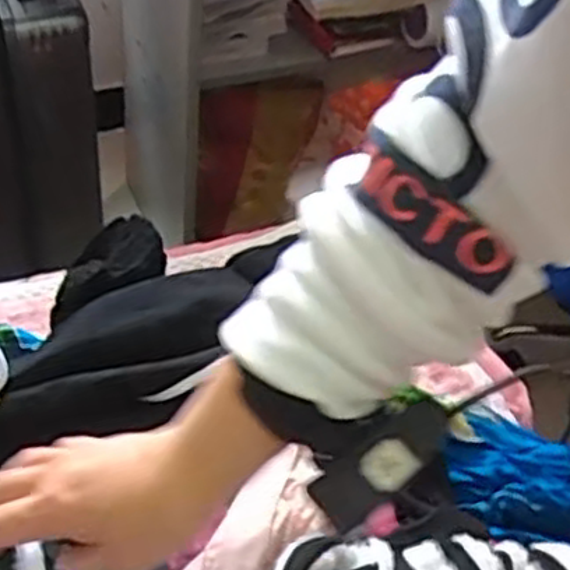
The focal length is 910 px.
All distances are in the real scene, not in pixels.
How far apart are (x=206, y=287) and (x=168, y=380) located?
0.295 ft

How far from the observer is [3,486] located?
43.3 centimetres

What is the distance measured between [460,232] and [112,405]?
12.69 inches

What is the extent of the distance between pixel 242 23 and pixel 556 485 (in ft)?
2.85

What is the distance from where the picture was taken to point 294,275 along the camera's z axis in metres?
0.38

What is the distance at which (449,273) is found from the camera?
1.146 ft

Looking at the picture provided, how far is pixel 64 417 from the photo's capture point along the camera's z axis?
579mm

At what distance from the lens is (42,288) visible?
0.80m

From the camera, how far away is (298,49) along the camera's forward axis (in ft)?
4.46

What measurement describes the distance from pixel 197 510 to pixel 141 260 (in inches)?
14.71

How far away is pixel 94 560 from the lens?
414 mm

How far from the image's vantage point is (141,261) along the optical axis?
739 mm

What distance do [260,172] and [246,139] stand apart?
2.89 inches

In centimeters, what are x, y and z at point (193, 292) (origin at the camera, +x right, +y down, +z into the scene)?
(-6.6, 0.5, 64.3)

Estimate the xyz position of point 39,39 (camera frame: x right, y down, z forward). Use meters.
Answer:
(-0.311, -0.311, 1.119)

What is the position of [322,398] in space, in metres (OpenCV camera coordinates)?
(0.014, 0.046, 0.368)

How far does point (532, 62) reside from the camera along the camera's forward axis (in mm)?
300
